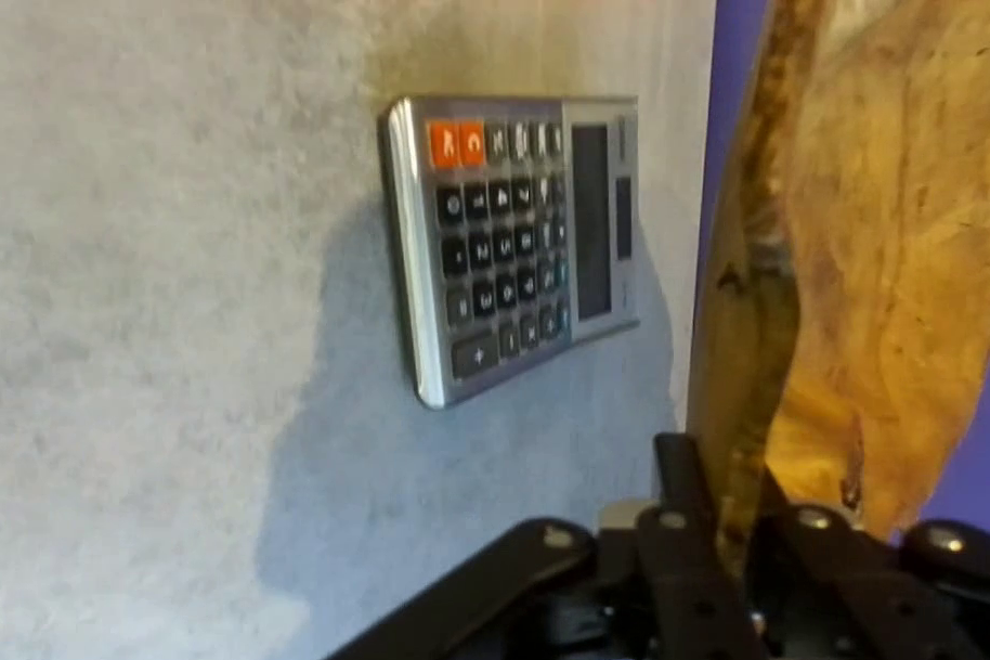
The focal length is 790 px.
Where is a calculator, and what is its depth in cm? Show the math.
Location: (511, 169)
Edges: (508, 97), (512, 376)
Apparent size = sqrt((512 - 508)**2 + (376 - 97)**2) = 279 px
Physical size ~ 10.0 cm
Distance = focal length * physical size / apparent size = 790 * 10.0 / 279 = 28.3 cm
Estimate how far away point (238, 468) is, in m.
0.208
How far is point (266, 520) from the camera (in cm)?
22.0
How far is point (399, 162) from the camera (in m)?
0.242
